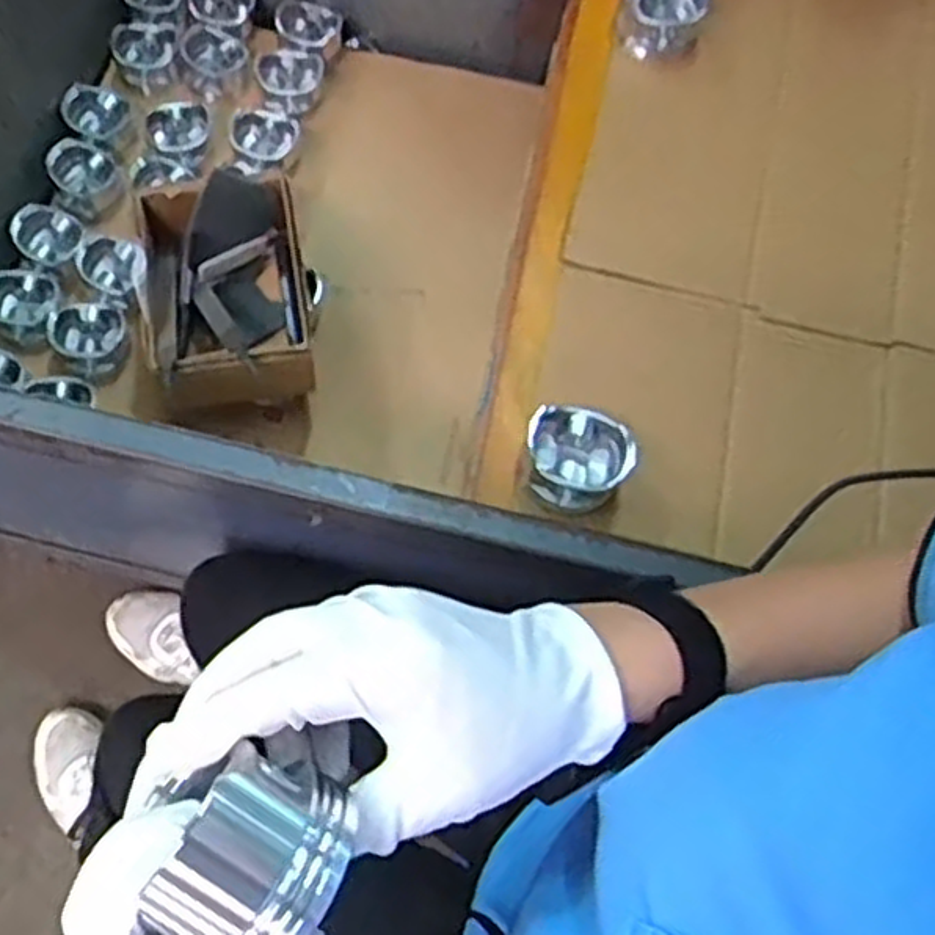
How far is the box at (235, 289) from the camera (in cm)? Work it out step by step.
Endpoints: (225, 168), (225, 407)
True span ≈ 23.5 cm
Span in the image = 407 - 168 = 239 px
Focal length ≈ 980 px
Depth = focal length × true span / span in the image = 980 × 23.5 / 239 = 96.4 cm
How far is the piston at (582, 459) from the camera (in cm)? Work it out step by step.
Endpoints: (526, 457), (639, 457)
True span ≈ 8.3 cm
Span in the image = 639 - 526 = 113 px
Depth = focal length × true span / span in the image = 980 × 8.3 / 113 = 72.0 cm
